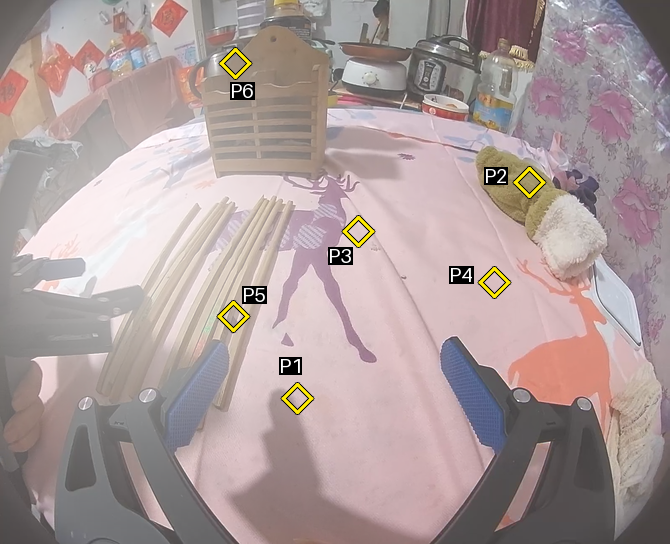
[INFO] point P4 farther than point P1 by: 0.057 m
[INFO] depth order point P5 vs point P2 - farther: point P2
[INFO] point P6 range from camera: 0.241 m
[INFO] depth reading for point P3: 0.220 m
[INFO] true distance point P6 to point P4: 0.391 m
